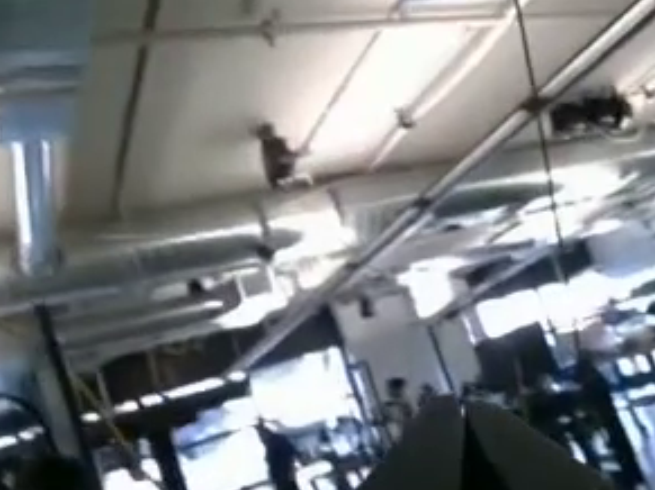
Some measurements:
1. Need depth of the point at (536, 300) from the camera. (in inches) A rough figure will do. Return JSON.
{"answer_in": 186}
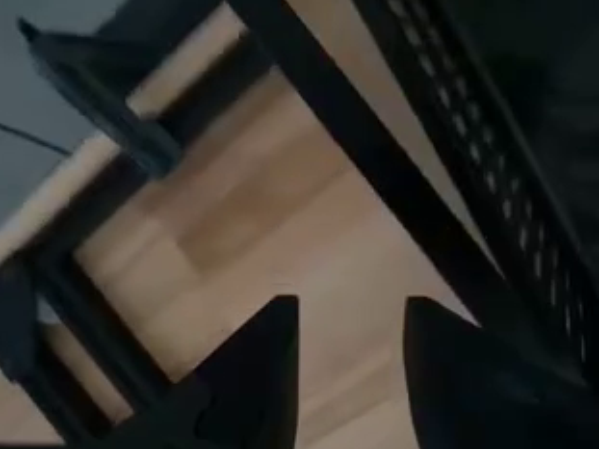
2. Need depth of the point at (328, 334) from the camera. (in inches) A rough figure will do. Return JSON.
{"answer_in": 14}
